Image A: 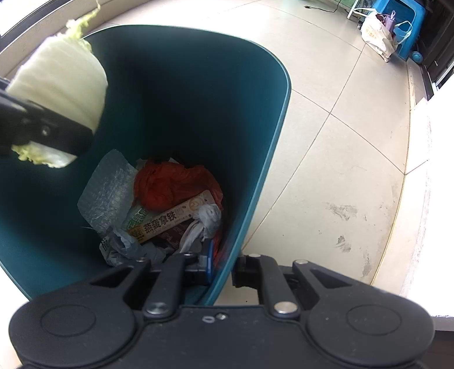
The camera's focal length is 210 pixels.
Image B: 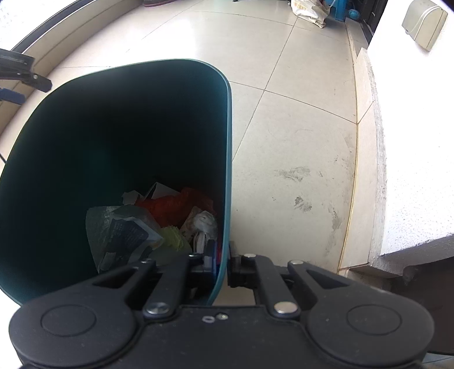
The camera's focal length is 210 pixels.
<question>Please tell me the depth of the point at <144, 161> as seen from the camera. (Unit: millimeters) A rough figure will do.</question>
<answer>270</answer>
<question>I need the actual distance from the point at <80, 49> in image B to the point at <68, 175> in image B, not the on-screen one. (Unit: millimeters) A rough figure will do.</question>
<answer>1078</answer>
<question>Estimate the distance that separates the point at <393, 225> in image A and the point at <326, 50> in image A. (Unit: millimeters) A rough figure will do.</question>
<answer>656</answer>
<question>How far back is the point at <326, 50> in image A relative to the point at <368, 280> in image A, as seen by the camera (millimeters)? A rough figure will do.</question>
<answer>321</answer>
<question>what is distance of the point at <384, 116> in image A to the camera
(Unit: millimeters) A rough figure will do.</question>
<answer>520</answer>
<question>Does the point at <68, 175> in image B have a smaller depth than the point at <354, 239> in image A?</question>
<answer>yes</answer>
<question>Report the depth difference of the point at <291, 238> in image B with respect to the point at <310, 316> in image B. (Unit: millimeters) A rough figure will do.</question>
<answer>315</answer>
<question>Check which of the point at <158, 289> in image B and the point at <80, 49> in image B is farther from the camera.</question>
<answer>point at <80, 49> in image B</answer>
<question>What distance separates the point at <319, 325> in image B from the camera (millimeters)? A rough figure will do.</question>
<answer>44</answer>
